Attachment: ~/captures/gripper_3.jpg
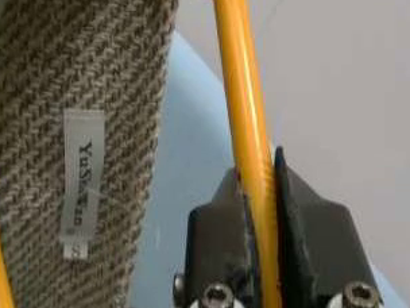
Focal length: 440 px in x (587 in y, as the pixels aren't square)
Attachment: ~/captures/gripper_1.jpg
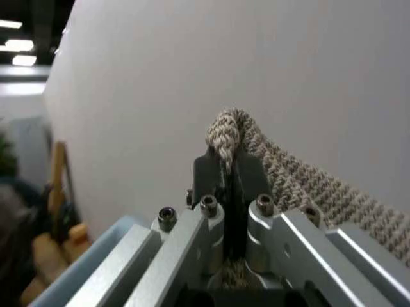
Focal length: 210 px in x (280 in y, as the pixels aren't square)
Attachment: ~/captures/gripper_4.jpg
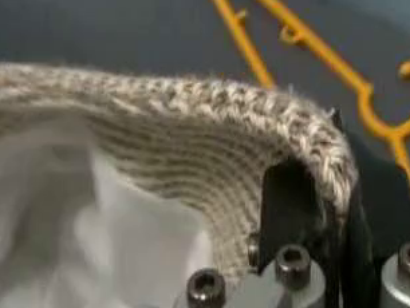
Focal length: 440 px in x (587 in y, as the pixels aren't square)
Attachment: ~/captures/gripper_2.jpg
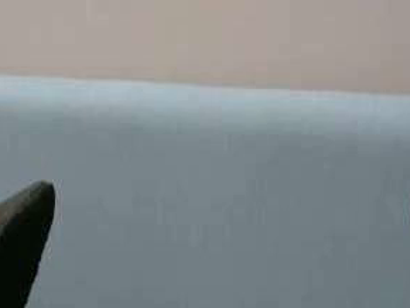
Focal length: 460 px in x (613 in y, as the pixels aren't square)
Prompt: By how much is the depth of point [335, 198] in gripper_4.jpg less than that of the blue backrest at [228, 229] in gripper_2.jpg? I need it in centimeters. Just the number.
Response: 44.5

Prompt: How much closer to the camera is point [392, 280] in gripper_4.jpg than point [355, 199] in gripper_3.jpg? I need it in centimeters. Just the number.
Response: 53.6

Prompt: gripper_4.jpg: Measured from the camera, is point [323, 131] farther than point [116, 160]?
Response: Nope.

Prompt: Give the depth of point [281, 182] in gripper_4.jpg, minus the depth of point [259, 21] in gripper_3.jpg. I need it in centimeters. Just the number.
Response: -54.2

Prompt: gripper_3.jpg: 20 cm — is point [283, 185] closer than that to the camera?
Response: Yep.

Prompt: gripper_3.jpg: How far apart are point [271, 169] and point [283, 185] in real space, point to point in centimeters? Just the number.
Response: 0.9

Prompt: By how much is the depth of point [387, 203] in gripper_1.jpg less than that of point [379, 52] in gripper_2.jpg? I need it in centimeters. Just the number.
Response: 26.1

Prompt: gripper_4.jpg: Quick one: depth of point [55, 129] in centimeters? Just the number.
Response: 16.5

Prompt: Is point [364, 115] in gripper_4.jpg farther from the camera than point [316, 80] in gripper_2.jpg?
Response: Nope.

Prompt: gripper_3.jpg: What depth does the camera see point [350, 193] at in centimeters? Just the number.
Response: 62.3

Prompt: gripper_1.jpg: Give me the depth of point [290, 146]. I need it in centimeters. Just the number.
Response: 53.2

